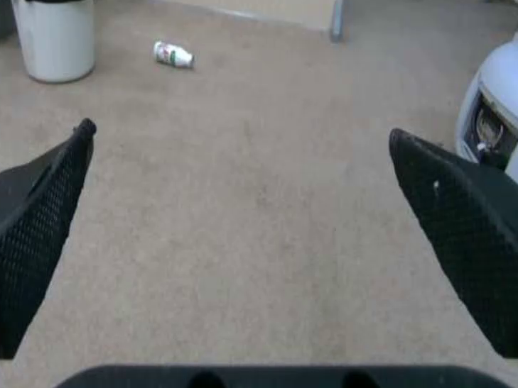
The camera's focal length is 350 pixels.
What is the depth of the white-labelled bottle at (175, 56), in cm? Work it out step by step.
True size ≈ 14.4 cm
Opposite edges: (153, 50), (194, 61)
Size in pixels = √((194 − 153)² + (61 − 50)²) = 42 px
Depth = focal length × true size / size in pixels = 350 × 14.4 / 42 = 120.0 cm
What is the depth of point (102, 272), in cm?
55.1
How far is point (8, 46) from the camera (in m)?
1.187
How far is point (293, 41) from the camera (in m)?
1.485
